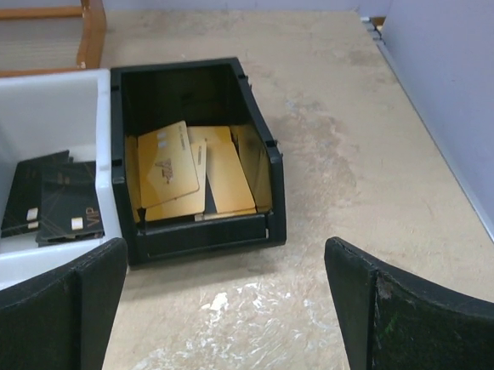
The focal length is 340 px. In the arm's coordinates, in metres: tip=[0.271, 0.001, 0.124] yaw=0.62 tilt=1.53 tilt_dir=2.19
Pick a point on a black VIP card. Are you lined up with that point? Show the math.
Black VIP card: at (22, 212)
Going straight down, the gripper lands at: (225, 327)
Error right in the image ≈ -0.180 m
Error up in the image ≈ 0.095 m
Image right, in the arm's axes = (cos(yaw), sin(yaw)) = (cos(0.62), sin(0.62)) = (0.814, 0.581)
Image up, in the arm's axes = (-sin(yaw), cos(yaw)) = (-0.581, 0.814)
Move = error right × image right + error up × image up = -0.180 × (0.814, 0.581) + 0.095 × (-0.581, 0.814) = (-0.202, -0.027) m
Target = tip + move = (0.271, 0.001) + (-0.202, -0.027) = (0.069, -0.026) m
Distance to move = √((-0.202)² + (-0.027)²) = 0.204 m
Lined up (within 0.02 m)? 0.204 ≥ 0.02, so no
